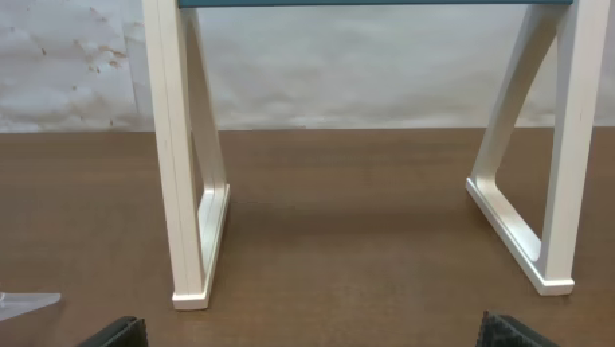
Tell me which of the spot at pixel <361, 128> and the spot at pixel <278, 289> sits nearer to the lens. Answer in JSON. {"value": "spot at pixel <278, 289>"}
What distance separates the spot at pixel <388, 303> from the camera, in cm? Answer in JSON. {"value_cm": 34.1}
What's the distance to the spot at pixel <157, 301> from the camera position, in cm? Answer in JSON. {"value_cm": 34.5}
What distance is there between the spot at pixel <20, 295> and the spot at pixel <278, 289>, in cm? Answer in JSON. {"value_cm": 20.3}
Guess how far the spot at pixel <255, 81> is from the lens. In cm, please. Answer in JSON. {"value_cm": 61.1}
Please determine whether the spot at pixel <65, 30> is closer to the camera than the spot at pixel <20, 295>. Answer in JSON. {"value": false}
